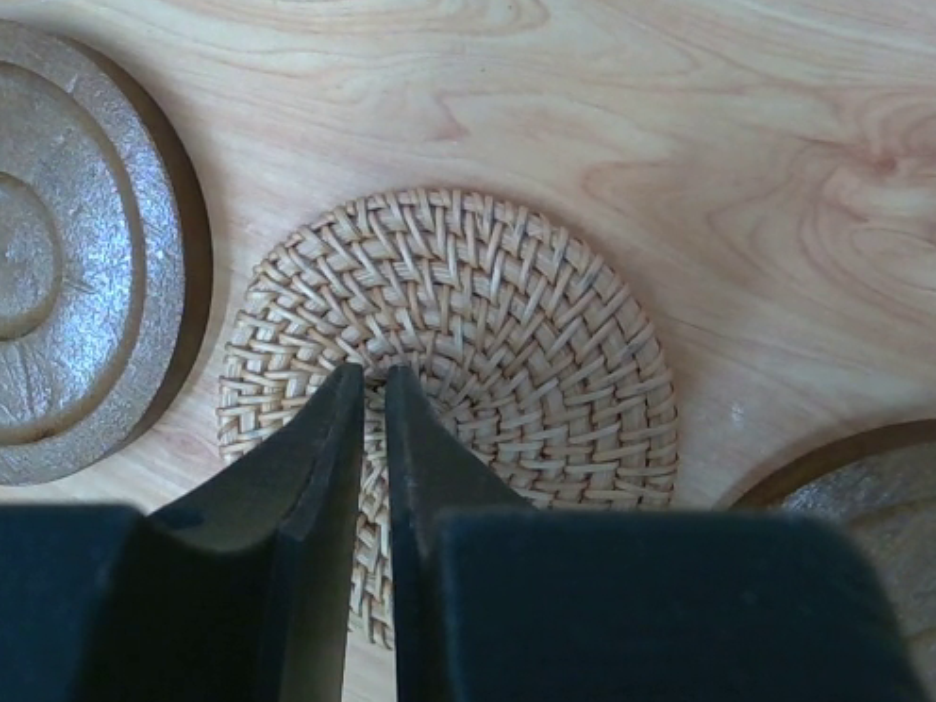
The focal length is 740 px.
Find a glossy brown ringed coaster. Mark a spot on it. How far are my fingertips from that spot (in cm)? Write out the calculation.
Where the fingertips would meet: pixel (373, 384), depth ≈ 14.9 cm
Glossy brown ringed coaster: pixel (10, 240), depth ≈ 17.3 cm
Forward = object depth − fingertip depth = 17.3 − 14.9 = 2.4 cm
Right of the fingertips ≈ -8.7 cm
Down from the fingertips ≈ -3.1 cm
Distance = √(forward² + right² + down²) = √(2.4² + (-8.7)² + (-3.1)²) = 9.5 cm
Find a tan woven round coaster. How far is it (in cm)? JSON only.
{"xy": [531, 344], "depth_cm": 14.5}
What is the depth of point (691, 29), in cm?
13.5
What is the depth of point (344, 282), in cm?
15.5
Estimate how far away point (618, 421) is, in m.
0.142
